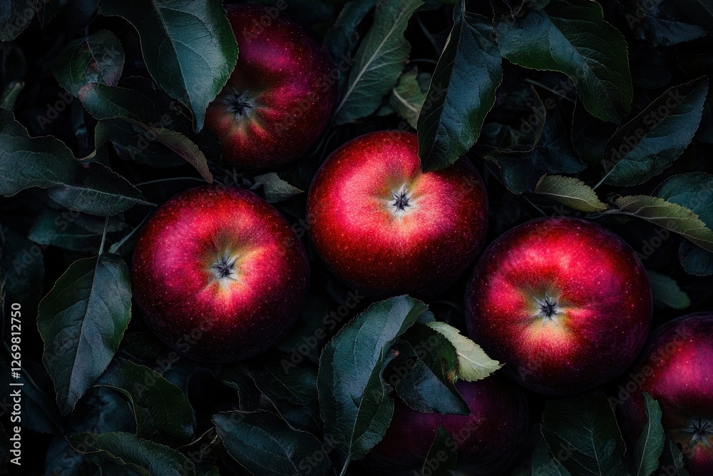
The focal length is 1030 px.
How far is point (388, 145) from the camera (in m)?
0.427
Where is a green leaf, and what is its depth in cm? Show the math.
Location: (361, 375)
Endpoints: (339, 449), (387, 299)
Apparent span = √((387 − 339)² + (449 − 299)²) = 157 px
Real span ≈ 6.5 cm
Distance from the camera = focal length × real span / apparent span = 1030 × 6.5 / 157 = 42.6 cm
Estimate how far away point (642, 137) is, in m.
0.435
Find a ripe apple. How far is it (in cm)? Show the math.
Location: (560, 305)
Endpoints: (468, 285), (649, 323)
Apparent span = √((649 − 468)² + (323 − 285)²) = 185 px
Real span ≈ 7.5 cm
Distance from the camera = focal length × real span / apparent span = 1030 × 7.5 / 185 = 41.8 cm
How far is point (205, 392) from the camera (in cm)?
46.6
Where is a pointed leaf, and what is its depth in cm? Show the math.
Location: (460, 92)
Endpoints: (435, 169), (481, 16)
Apparent span = √((481 − 435)² + (169 − 16)²) = 160 px
Real span ≈ 6.4 cm
Distance from the camera = focal length × real span / apparent span = 1030 × 6.4 / 160 = 41.2 cm
